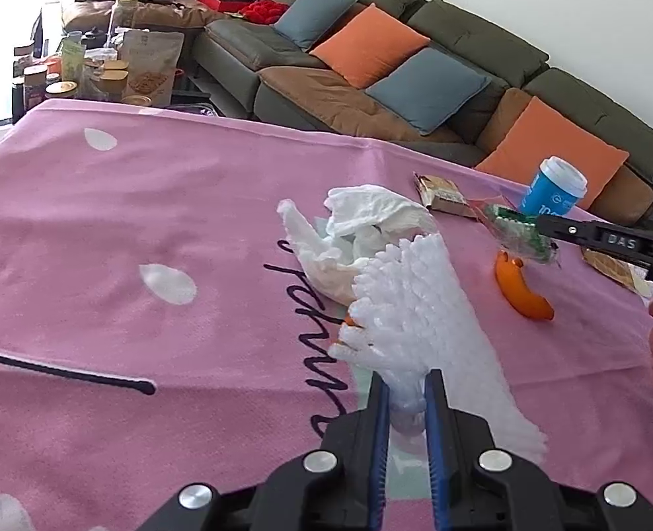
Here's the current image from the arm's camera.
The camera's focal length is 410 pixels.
Could you work out the distance between the surface at (256, 194) and the pink tablecloth @ (135, 223) (cm)?
Answer:
9
is the pink tablecloth @ (135, 223) nearer to camera compared to the surface at (256, 194)
Write 1 for yes and 0 for no.
Answer:
1
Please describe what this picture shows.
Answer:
A black gripper holds a piece of bubble wrap over a pink cloth scattered with a crumpled white bag, small packets, an orange curved object and a blue cup, with a cushioned sofa in the background.
At what distance from the camera does the surface at (484, 453) appear (cm)?
Answer:
8
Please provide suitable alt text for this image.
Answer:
A gripper grasps bubble wrap above a cluttered pink tablecloth in front of a sofa.
Camera distance of the surface at (462, 27) (cm)?
Answer:
157
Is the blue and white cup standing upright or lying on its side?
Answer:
The cup is standing upright.
